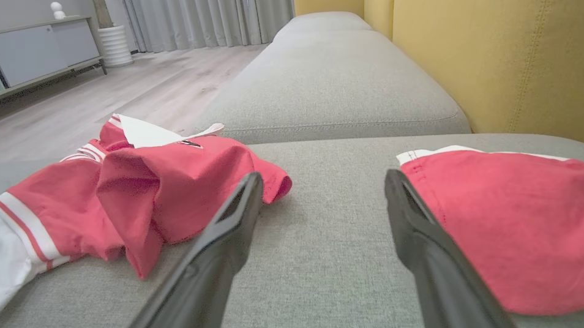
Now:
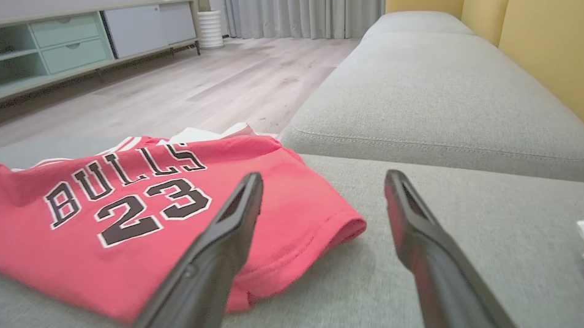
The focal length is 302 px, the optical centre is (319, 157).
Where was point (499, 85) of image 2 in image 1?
[381, 70]
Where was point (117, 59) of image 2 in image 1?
[8, 88]
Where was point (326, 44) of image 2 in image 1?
[243, 51]
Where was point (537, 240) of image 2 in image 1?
[377, 177]
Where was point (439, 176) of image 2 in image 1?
[315, 146]
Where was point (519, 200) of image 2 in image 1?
[372, 152]
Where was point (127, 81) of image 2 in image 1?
[23, 110]
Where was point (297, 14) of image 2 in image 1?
[209, 23]
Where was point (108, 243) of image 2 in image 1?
moved
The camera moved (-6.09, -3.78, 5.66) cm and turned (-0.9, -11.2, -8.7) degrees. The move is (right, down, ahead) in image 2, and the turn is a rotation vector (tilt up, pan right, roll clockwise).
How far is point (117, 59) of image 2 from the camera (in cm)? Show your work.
Same point in image 1: (8, 88)
Lens distortion: too large to triangulate
Estimated depth ≈ 205.5 cm
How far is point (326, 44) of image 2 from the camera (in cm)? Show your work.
Same point in image 1: (243, 51)
Lens distortion: small
Corrected for the turn = (243, 51) rotated by (0.9, 11.2, 8.7) degrees = (320, 43)
Parallax in x = 320 − 326 = -6 px, too small to triangulate
Estimated depth ≈ 308.7 cm
